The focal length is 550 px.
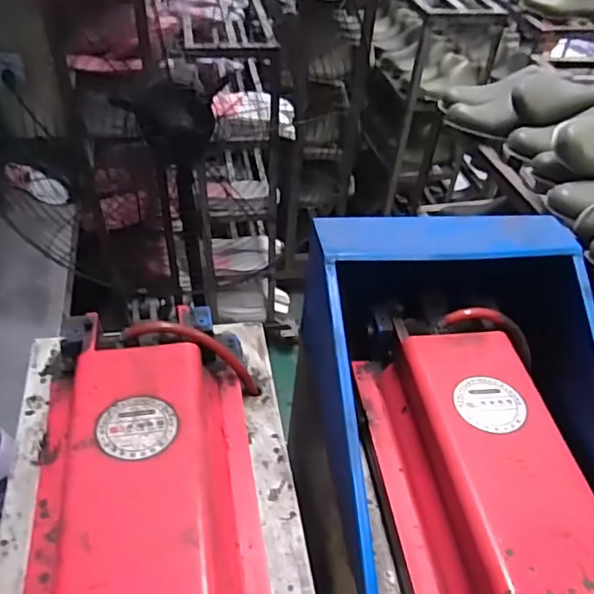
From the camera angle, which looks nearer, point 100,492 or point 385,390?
point 100,492

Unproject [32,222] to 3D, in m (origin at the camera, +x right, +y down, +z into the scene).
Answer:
(-0.727, -0.187, 1.570)

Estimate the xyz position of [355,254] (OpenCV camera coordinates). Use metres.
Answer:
(0.083, -0.053, 0.824)

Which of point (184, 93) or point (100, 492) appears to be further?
point (184, 93)

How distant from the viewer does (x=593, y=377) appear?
31.88 inches

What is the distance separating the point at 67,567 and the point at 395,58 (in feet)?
6.763

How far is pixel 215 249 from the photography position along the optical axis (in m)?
1.964

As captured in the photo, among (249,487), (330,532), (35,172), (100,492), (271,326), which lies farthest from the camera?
(271,326)

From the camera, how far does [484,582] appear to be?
57.9 cm

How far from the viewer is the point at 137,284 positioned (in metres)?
1.802

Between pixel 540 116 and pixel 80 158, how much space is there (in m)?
1.189

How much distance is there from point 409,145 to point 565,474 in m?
1.588

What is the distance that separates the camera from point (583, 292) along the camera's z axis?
0.846 meters

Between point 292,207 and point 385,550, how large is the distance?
1.619m

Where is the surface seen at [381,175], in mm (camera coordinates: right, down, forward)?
(345, -471, 2424)

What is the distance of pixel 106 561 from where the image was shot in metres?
0.527

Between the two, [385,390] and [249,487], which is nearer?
[249,487]

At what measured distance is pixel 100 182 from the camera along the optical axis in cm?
167.6

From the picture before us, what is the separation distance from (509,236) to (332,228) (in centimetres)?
28.4

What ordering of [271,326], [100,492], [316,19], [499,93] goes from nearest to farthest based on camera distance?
[100,492], [499,93], [316,19], [271,326]

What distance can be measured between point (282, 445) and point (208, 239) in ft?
3.740

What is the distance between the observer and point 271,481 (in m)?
0.762

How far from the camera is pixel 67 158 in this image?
164.9 cm
